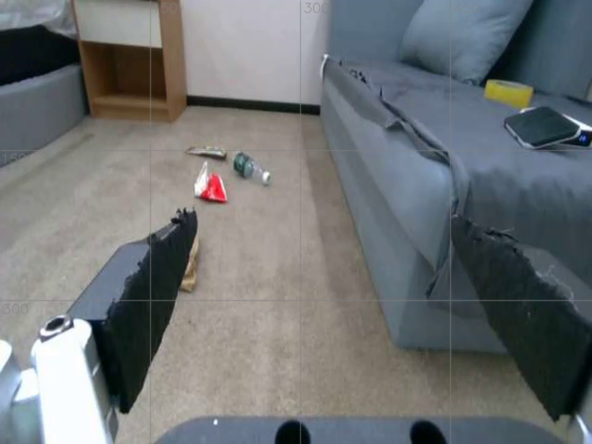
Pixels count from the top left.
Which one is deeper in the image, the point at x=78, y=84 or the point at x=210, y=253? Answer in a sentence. As for the point at x=210, y=253 and the point at x=78, y=84, the farther away is the point at x=78, y=84.
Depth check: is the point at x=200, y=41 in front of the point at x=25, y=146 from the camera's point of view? no
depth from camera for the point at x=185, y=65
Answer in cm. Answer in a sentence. From where the picture was taken, the point at x=185, y=65 is about 176.4 cm away.
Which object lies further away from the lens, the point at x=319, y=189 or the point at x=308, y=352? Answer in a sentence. From the camera's viewpoint, the farther of the point at x=319, y=189 and the point at x=308, y=352 is the point at x=319, y=189.
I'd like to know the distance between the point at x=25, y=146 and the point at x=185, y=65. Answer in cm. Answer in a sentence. The direct distance between the point at x=25, y=146 and the point at x=185, y=65 works out to 88.5 cm.
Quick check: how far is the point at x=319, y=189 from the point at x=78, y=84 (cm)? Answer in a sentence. The distance from the point at x=319, y=189 to the point at x=78, y=84 is 122.5 cm.
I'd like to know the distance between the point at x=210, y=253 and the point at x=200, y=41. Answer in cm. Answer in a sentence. Taking depth into account, the point at x=210, y=253 and the point at x=200, y=41 are 130.6 cm apart.
